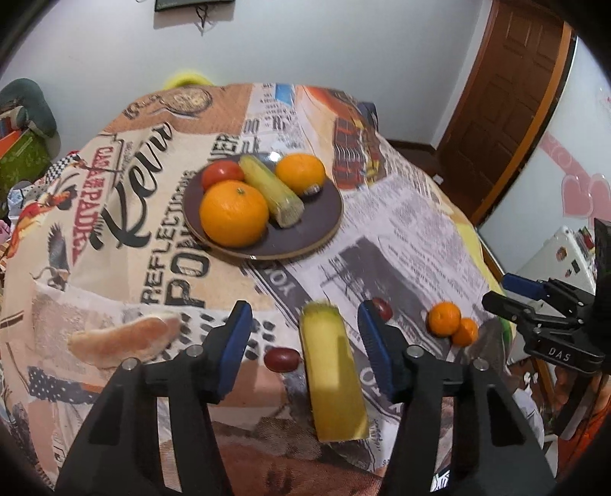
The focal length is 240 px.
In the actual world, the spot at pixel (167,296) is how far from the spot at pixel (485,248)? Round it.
147 cm
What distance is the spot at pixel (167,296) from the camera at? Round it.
19 cm
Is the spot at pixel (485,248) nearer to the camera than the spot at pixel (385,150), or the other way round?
The spot at pixel (385,150)
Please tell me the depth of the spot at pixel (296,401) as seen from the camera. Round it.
15 cm
